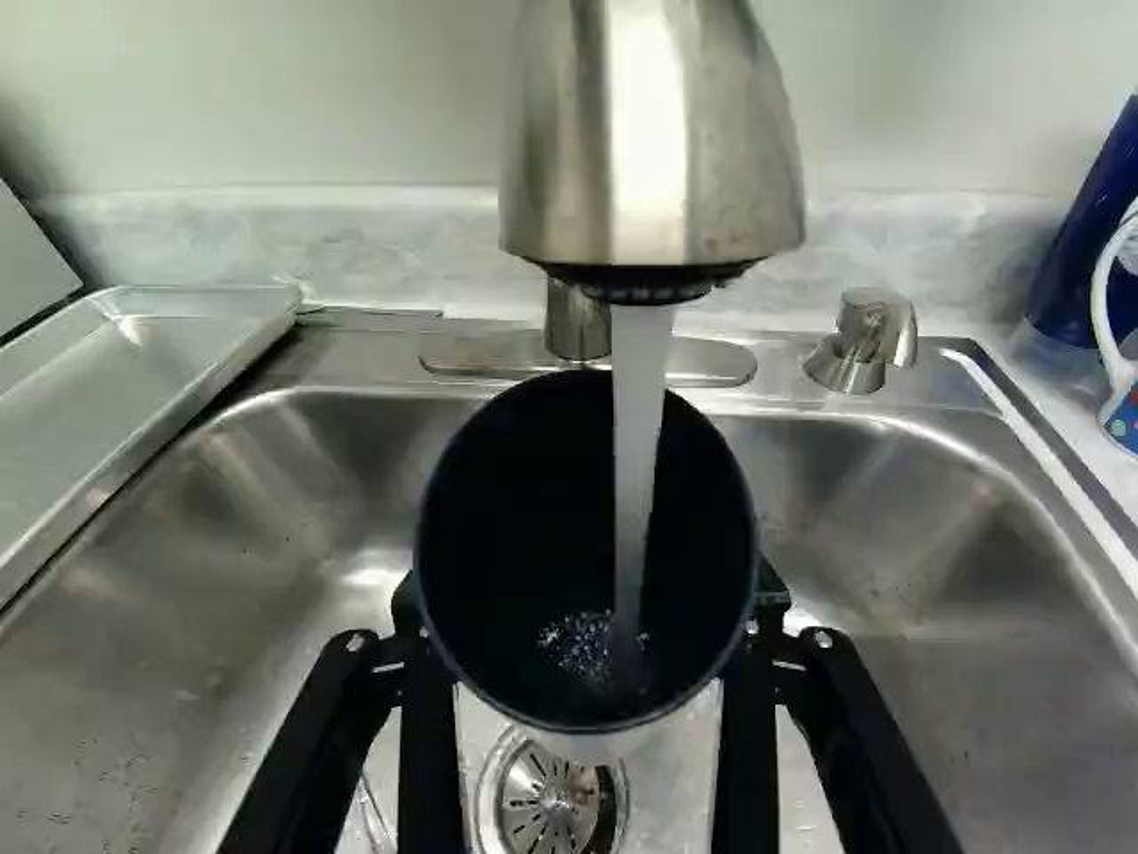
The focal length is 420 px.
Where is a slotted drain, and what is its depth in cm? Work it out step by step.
Location: (548, 797)
Edge pixels: (475, 789), (628, 789)
Apparent size = 628 − 475 = 153 px
Actual size ≈ 11.7 cm
Depth = focal length × actual size / apparent size = 420 × 11.7 / 153 = 32.1 cm
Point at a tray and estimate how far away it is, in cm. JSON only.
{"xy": [152, 365], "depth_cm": 34.2}
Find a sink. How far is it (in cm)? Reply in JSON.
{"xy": [232, 552], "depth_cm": 31.0}
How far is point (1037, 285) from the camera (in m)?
0.300
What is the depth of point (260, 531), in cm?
33.0
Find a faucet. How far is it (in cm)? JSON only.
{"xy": [653, 143], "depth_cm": 5.9}
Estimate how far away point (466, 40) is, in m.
0.284
